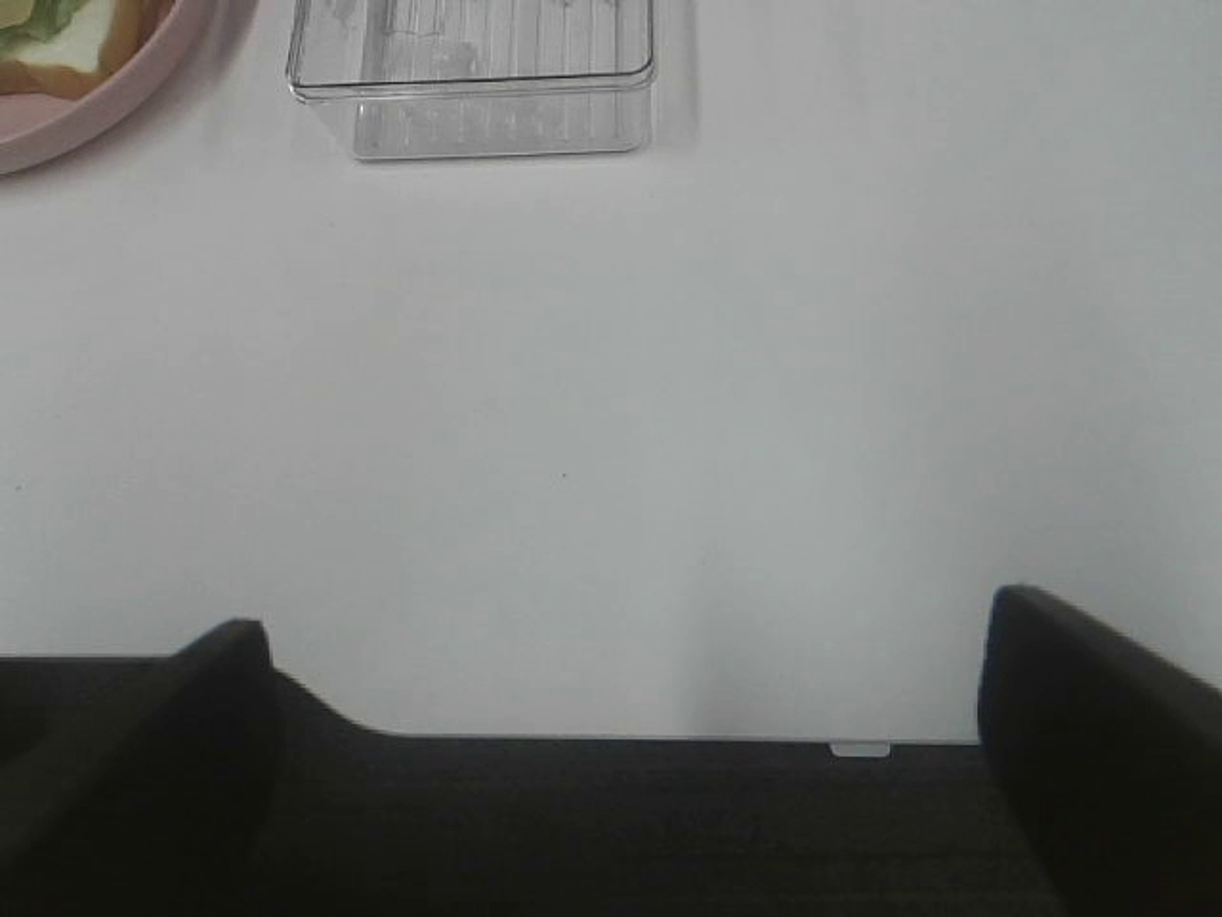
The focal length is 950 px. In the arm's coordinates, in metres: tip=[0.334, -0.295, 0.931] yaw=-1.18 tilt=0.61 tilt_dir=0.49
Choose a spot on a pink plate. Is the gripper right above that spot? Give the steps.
Pink plate: pixel (41, 125)
Spot straight below the gripper: (635, 664)
Offset right in the picture ≈ -0.226 m
Offset up in the picture ≈ 0.200 m
Picture right, in the arm's axes = (cos(yaw), sin(yaw)) = (cos(-1.18), sin(-1.18)) = (0.381, -0.925)
Picture up, in the arm's axes = (-sin(yaw), cos(yaw)) = (0.925, 0.381)
Move = offset right × picture right + offset up × picture up = -0.226 × (0.381, -0.925) + 0.200 × (0.925, 0.381) = (0.099, 0.285) m
New position = tip + move = (0.334, -0.295) + (0.099, 0.285) = (0.433, -0.010) m
Distance to move = √(0.099² + 0.285²) = 0.302 m
Lined up (within 0.02 m)? 0.302 ≥ 0.02, so no
